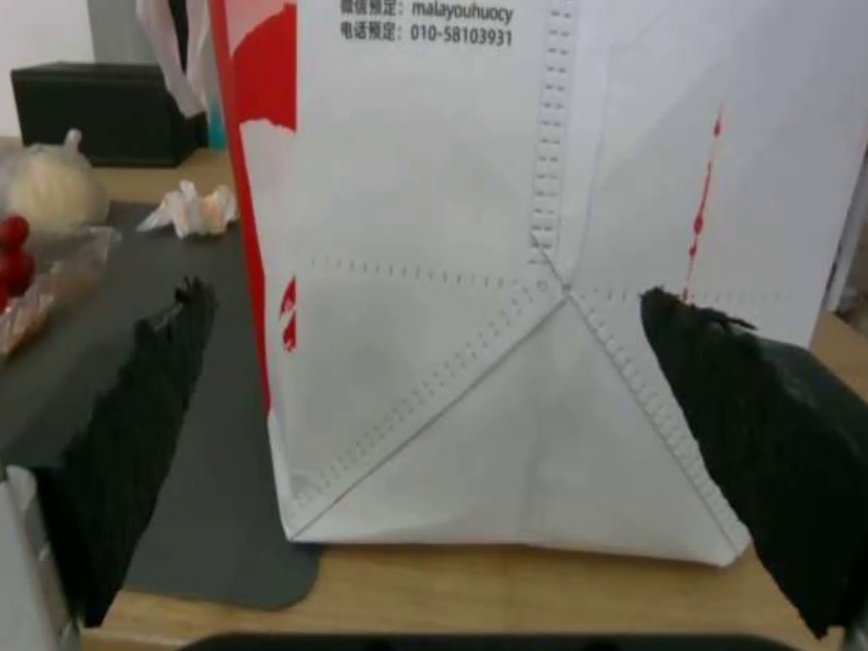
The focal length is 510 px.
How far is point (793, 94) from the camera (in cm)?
16.5
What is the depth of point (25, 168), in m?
0.473
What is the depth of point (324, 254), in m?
0.191
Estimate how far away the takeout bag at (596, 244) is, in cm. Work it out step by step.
Physical span ≈ 21.2 cm
Opposite edges: (256, 244), (837, 244)
Apparent span = 837 - 256 = 581 px
Distance from the camera = focal length × physical span / apparent span = 510 × 21.2 / 581 = 18.6 cm
